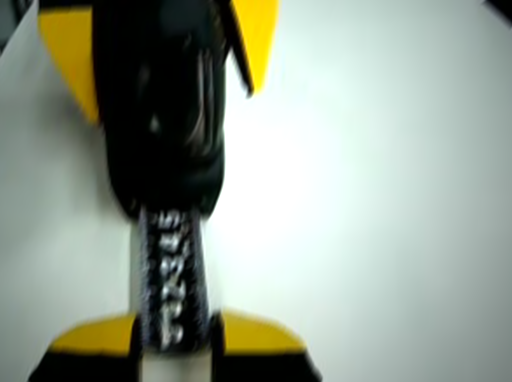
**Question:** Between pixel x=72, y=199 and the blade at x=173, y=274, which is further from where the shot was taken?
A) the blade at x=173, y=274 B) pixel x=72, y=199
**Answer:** B) pixel x=72, y=199

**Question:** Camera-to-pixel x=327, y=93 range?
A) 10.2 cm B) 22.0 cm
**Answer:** B) 22.0 cm

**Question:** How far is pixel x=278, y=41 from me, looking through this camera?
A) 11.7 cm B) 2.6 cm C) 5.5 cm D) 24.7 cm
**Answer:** D) 24.7 cm

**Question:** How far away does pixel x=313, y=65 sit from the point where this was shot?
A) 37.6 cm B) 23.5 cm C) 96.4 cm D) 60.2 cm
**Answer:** B) 23.5 cm

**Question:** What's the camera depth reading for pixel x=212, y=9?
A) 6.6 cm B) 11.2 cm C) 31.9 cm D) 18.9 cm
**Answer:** B) 11.2 cm

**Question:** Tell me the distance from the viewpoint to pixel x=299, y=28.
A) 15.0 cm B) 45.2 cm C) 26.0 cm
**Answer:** C) 26.0 cm

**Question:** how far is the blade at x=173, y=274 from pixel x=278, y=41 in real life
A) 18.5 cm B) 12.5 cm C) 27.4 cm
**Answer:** A) 18.5 cm

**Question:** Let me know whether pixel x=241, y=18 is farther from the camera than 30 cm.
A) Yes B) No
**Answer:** B) No

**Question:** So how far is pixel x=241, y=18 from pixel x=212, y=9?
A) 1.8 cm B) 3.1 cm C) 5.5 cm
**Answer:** A) 1.8 cm

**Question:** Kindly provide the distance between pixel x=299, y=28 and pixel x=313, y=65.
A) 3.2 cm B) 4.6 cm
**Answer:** B) 4.6 cm

